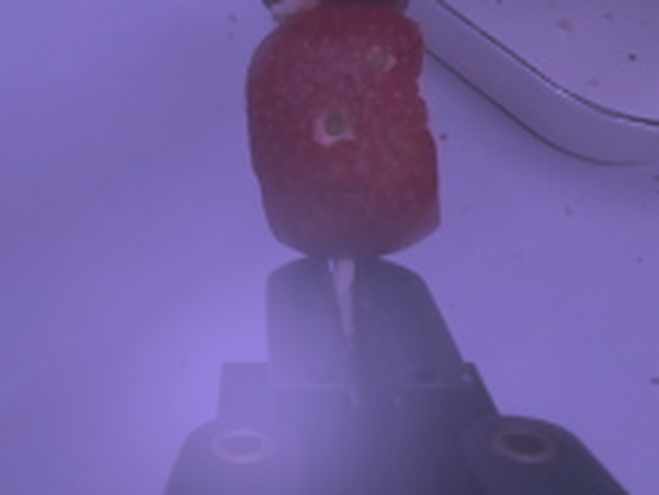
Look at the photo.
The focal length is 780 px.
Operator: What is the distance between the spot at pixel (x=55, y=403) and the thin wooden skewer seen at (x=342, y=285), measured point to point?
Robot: Around 62 mm.
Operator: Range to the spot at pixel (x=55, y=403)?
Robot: Looks like 125 mm.
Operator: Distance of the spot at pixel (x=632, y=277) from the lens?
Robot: Approximately 160 mm.
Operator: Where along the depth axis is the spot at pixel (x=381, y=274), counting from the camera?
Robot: I'd estimate 91 mm.
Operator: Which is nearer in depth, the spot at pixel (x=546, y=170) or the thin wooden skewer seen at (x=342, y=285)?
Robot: The thin wooden skewer seen at (x=342, y=285).
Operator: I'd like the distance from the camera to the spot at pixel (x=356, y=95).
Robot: Somewhere near 78 mm.
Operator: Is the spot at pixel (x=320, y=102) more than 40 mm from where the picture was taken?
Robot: yes
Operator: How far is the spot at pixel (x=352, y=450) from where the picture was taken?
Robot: Close to 76 mm.
